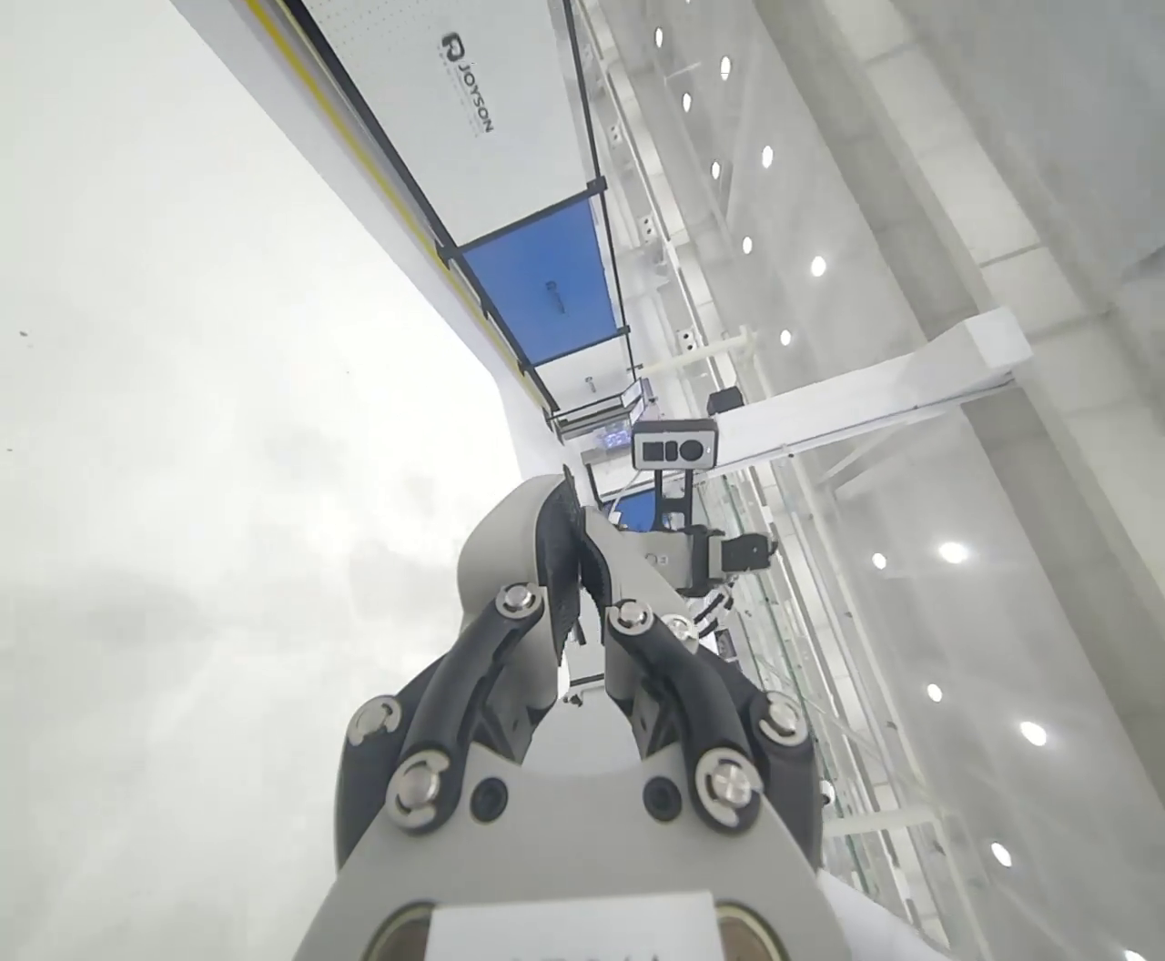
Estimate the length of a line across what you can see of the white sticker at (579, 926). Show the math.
Real size: about 3.2 cm
Endpoints: (430, 926), (716, 926)
Size in the image = 716 - 430 = 286 px
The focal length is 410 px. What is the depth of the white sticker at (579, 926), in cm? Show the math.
Depth = focal length * real size / size in the image = 410 * 3.2 / 286 = 4.6 cm
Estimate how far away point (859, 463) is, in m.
4.41
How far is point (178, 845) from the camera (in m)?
0.15
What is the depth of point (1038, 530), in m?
2.94
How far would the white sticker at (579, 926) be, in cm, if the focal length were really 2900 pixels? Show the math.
Depth = focal length * real size / size in the image = 2900 * 3.2 / 286 = 32.4 cm
